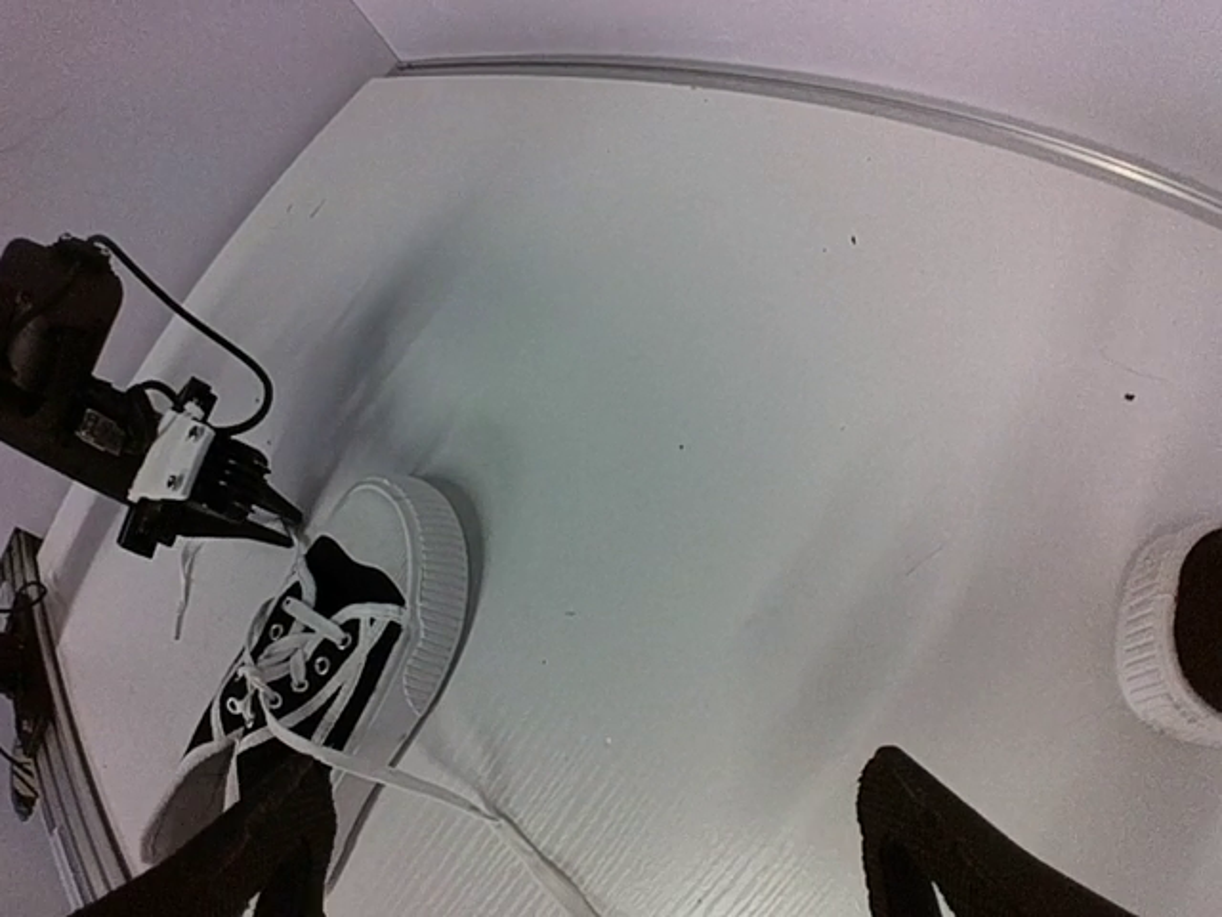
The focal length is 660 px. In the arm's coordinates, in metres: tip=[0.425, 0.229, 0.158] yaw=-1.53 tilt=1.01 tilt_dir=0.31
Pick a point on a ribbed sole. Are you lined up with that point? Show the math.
Ribbed sole: pixel (1156, 581)
Going straight down, the gripper lands at: (766, 778)
Error right in the image ≈ 0.145 m
Error up in the image ≈ 0.039 m
Image right, in the arm's axes = (cos(yaw), sin(yaw)) = (cos(-1.53), sin(-1.53)) = (0.041, -0.999)
Image up, in the arm's axes = (-sin(yaw), cos(yaw)) = (0.999, 0.041)
Move = error right × image right + error up × image up = 0.145 × (0.041, -0.999) + 0.039 × (0.999, 0.041) = (0.045, -0.143) m
Target = tip + move = (0.425, 0.229) + (0.045, -0.143) = (0.470, 0.086) m
Length of the move = √(0.045² + (-0.143)²) = 0.150 m
Lined up (within 0.02 m)? 0.150 ≥ 0.02, so no
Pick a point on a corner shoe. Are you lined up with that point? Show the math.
Corner shoe: pixel (337, 677)
Going straight down, the gripper lands at: (766, 778)
Error right in the image ≈ -0.173 m
Error up in the image ≈ 0.042 m
Image right, in the arm's axes = (cos(yaw), sin(yaw)) = (cos(-1.53), sin(-1.53)) = (0.041, -0.999)
Image up, in the arm's axes = (-sin(yaw), cos(yaw)) = (0.999, 0.041)
Move = error right × image right + error up × image up = -0.173 × (0.041, -0.999) + 0.042 × (0.999, 0.041) = (0.035, 0.175) m
Target = tip + move = (0.425, 0.229) + (0.035, 0.175) = (0.460, 0.404) m
Length of the move = √(0.035² + 0.175²) = 0.178 m
Lined up (within 0.02 m)? 0.178 ≥ 0.02, so no
